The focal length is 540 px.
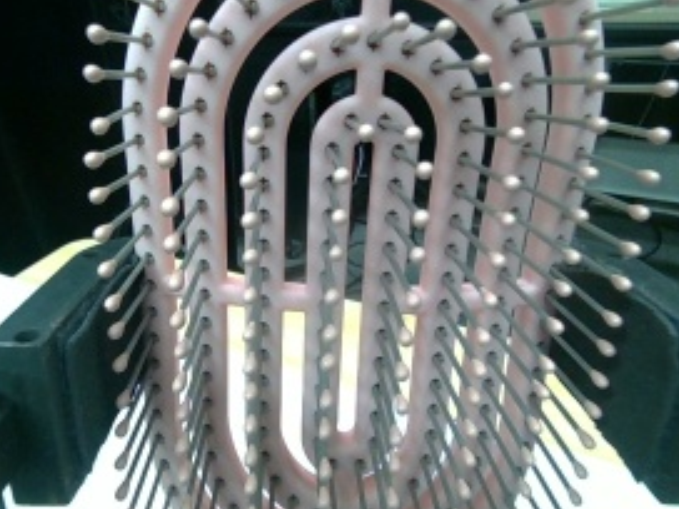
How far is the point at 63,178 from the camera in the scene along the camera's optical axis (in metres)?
1.276

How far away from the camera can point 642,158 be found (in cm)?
140.5

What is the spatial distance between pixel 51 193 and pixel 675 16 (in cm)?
128.1

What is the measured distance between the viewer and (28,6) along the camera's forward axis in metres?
1.117

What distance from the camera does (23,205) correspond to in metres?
1.193

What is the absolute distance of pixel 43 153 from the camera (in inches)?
47.84

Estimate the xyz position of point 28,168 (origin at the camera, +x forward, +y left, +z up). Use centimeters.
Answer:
(118.8, 71.0, 19.7)

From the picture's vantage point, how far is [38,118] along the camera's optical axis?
118.6 cm

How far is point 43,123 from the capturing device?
47.09 inches

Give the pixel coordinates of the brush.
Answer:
[360, 245]

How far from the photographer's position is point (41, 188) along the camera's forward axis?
1.226 meters

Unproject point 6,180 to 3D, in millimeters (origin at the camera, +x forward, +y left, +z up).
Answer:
(1141, 734, 163)
